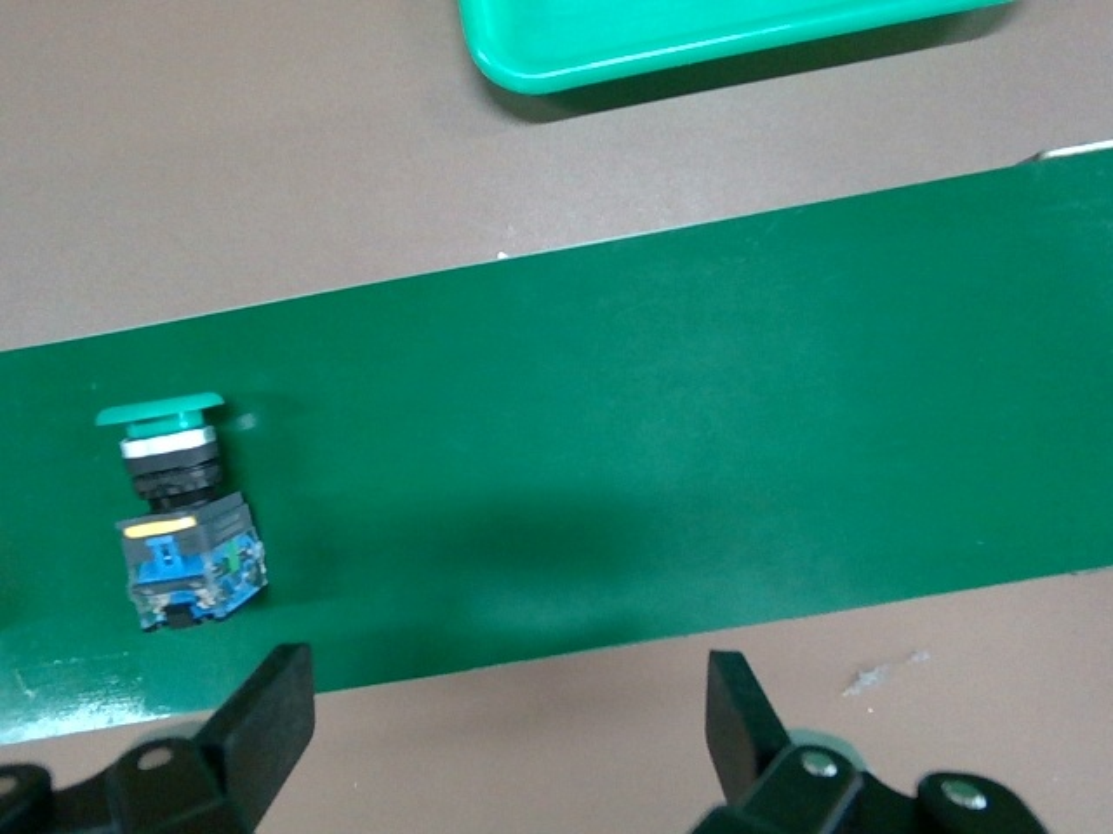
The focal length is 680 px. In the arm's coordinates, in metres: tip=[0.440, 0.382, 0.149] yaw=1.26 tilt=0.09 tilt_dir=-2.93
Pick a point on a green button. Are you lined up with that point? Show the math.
Green button: pixel (174, 513)
Spot straight below the gripper: (540, 571)
Error right in the image ≈ -0.124 m
Error up in the image ≈ 0.026 m
Image right, in the arm's axes = (cos(yaw), sin(yaw)) = (cos(1.26), sin(1.26)) = (0.306, 0.952)
Image up, in the arm's axes = (-sin(yaw), cos(yaw)) = (-0.952, 0.306)
Move = error right * image right + error up * image up = -0.124 * (0.306, 0.952) + 0.026 * (-0.952, 0.306) = (-0.063, -0.110) m
New position = tip + move = (0.440, 0.382) + (-0.063, -0.110) = (0.377, 0.272) m
Distance to move = sqrt((-0.063)^2 + (-0.110)^2) = 0.127 m
Lined up (within 0.02 m)? 0.127 >= 0.02, so no
